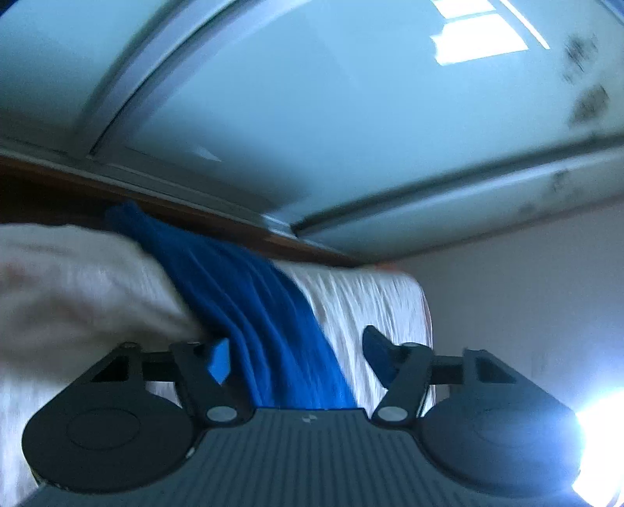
Looking at this photo, would you say the spot at pixel (462, 341) is nearer to the camera than the spot at pixel (224, 55)? Yes or no?
Answer:
No
Estimate the distance between the camera and the spot at pixel (506, 327). Measure in millimeters. Answer in a sentence.
Answer:
I'd say 1285 millimeters.
In the actual world, the spot at pixel (224, 55) is how far from the spot at pixel (462, 341) (millimeters)? Tell me briefly.
Answer:
~1632 millimeters
Estimate the distance between the camera and the spot at pixel (520, 274). Measure in millimeters. Tell me briefly.
Answer:
Maybe 1278 millimeters.
Is the spot at pixel (535, 108) set back farther from the camera than the spot at pixel (311, 311)? Yes or no?
Answer:
Yes
What is the distance between the camera and the spot at pixel (452, 218) (millimeters)? Tell me briefly.
Answer:
Looks like 1050 millimeters.
What's the distance between the spot at pixel (506, 327) and the spot at pixel (520, 274) (millimeters)? Tell me briefly.
Answer:
~299 millimeters
